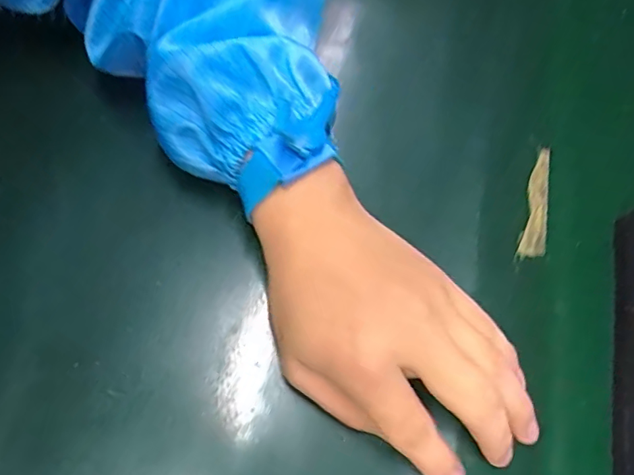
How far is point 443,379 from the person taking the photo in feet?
0.661

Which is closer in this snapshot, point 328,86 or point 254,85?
point 254,85

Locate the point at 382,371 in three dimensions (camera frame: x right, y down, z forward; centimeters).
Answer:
(2.5, 5.2, 19.6)

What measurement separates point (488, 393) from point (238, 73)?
171mm

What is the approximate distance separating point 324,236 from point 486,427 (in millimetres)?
103

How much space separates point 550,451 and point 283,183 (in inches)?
6.95

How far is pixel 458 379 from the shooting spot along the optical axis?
0.202 metres

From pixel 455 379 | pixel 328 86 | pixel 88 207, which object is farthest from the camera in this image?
pixel 88 207

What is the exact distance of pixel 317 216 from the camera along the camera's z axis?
9.03 inches

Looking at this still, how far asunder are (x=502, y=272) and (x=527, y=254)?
0.016 metres

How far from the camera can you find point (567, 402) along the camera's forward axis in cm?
24.7

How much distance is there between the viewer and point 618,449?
0.234 meters

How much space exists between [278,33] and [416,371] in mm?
163

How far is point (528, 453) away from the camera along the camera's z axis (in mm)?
234

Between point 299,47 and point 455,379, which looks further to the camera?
point 299,47

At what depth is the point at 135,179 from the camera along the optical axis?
0.281 metres

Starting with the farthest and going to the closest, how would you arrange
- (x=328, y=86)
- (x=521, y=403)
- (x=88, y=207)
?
(x=88, y=207), (x=328, y=86), (x=521, y=403)

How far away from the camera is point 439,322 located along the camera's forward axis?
0.683 feet

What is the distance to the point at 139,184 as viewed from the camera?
0.921ft

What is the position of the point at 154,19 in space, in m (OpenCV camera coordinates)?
(-0.073, -0.098, 0.229)

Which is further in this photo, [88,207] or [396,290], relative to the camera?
[88,207]

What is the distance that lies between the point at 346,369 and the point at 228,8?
0.165 metres

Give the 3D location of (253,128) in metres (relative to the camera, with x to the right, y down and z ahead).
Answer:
(-0.028, -0.049, 0.228)
